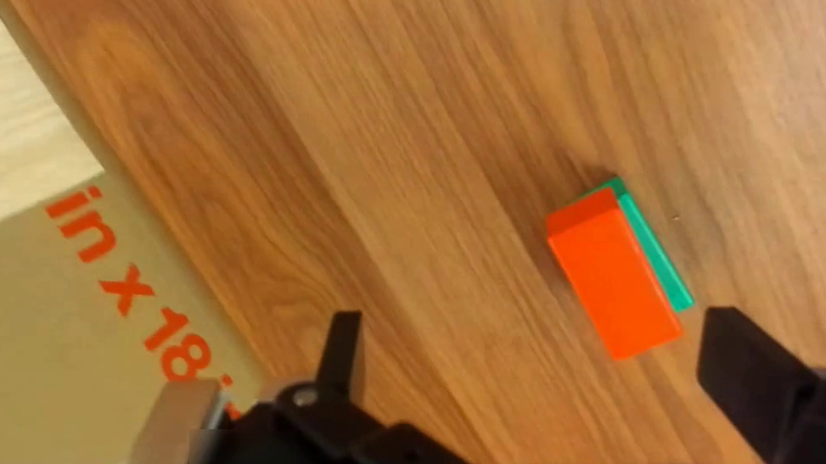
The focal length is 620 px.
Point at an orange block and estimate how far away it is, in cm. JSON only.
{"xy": [616, 282], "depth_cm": 26.7}
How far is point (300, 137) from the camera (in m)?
0.322
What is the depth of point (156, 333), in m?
0.358
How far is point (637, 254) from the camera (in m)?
0.260
